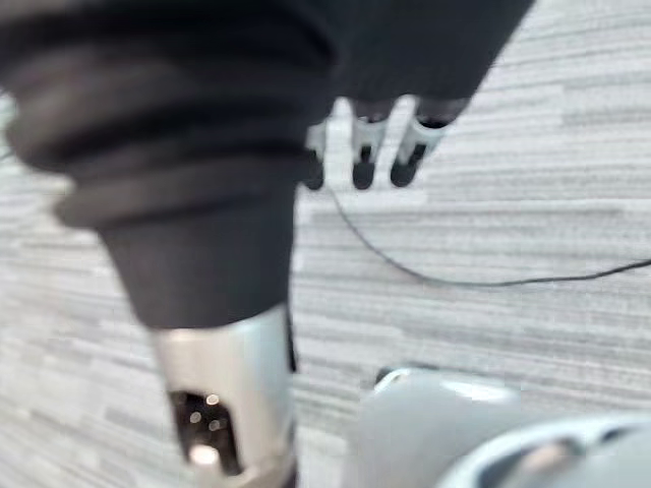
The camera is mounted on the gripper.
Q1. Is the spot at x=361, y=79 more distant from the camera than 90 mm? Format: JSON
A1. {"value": false}

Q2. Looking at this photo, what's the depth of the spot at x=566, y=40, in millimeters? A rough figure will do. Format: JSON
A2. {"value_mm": 582}

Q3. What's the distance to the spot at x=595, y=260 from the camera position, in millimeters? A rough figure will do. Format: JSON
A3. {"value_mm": 475}

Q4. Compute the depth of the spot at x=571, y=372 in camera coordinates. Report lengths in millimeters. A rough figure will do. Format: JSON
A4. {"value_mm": 449}

